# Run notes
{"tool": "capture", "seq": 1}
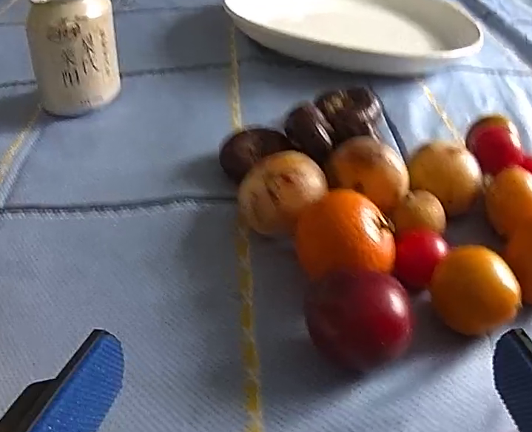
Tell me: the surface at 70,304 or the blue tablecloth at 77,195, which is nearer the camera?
the surface at 70,304

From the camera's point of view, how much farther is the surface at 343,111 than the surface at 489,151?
4.9cm

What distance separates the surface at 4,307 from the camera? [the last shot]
19.1cm

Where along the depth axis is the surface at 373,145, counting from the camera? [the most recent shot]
22.3cm

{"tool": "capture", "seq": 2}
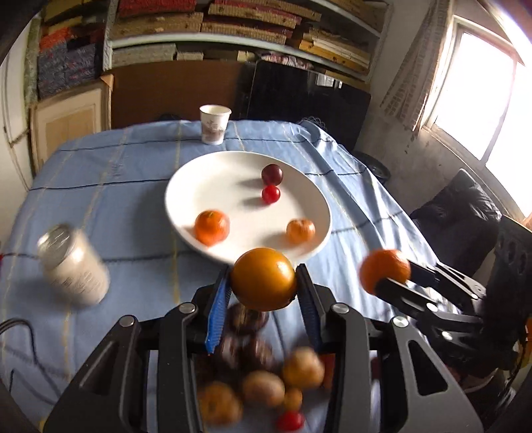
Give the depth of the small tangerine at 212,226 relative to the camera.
23.9cm

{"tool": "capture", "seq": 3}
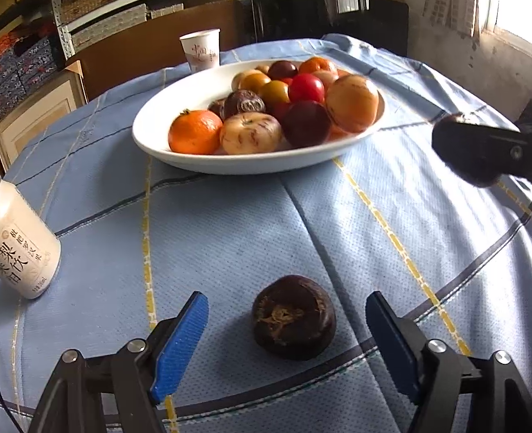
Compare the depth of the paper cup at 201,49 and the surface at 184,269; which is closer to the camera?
the surface at 184,269

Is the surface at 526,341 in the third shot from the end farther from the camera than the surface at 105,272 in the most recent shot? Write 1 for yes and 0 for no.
0

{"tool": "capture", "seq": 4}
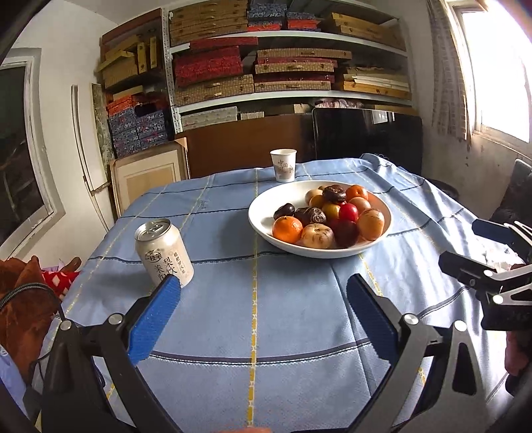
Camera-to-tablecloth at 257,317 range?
21.5cm

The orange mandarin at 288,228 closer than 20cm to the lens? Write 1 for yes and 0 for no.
0

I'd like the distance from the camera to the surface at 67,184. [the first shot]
25.7cm

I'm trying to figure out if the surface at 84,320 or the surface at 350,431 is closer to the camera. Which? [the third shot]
the surface at 350,431

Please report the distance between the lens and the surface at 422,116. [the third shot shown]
25.6cm

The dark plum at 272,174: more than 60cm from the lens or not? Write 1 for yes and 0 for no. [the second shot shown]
0

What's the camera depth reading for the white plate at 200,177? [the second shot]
33.6cm

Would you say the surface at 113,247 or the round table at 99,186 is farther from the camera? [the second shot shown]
the round table at 99,186

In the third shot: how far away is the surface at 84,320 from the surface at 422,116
39.7cm

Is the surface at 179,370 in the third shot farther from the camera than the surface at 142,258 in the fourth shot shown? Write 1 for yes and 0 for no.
0

